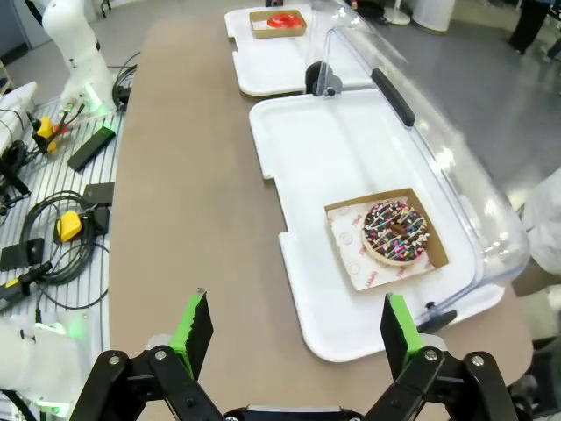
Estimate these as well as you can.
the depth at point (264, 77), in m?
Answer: Point (264, 77) sits 0.641 meters from the camera.
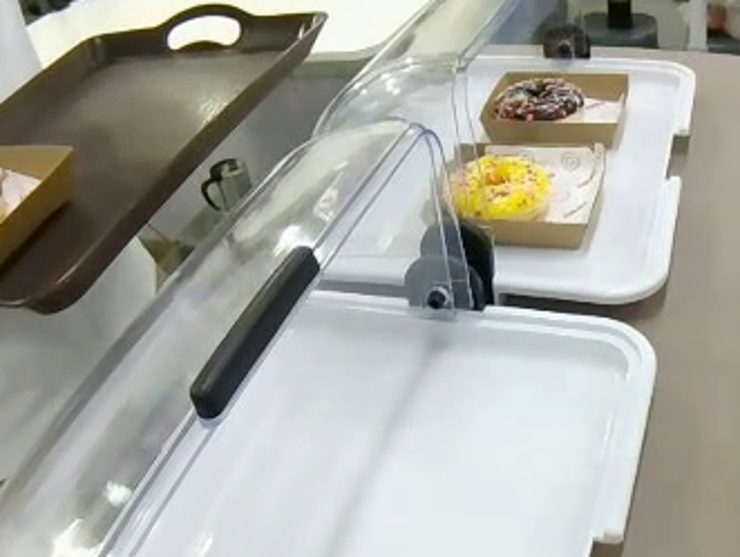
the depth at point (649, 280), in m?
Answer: Point (649, 280) sits 0.568 meters from the camera.
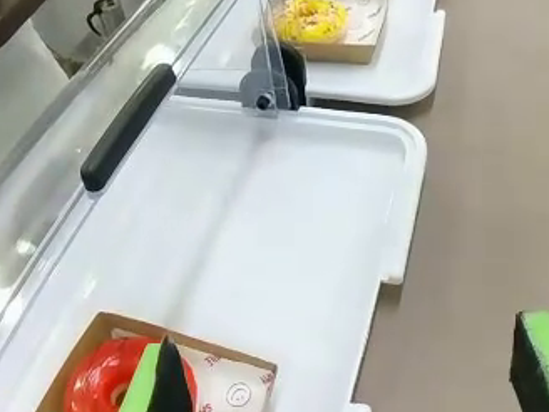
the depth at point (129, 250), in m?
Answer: Point (129, 250) sits 0.510 meters from the camera.
